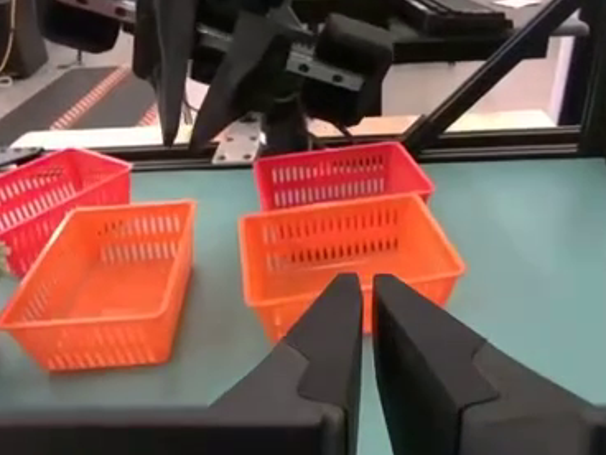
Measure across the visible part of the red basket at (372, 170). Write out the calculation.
Physical size ≈ 16.0 cm
Edges: (256, 180), (422, 170)
Size in the image = √((422 − 256)² + (180 − 170)²) = 166 px
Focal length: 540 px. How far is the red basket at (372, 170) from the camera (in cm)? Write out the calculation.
Depth = focal length × physical size / size in the image = 540 × 16.0 / 166 = 52.0 cm
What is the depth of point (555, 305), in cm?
40.9
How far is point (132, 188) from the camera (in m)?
0.602
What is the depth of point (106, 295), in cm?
44.4
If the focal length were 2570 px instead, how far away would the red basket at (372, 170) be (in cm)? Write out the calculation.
Depth = focal length × physical size / size in the image = 2570 × 16.0 / 166 = 247.7 cm
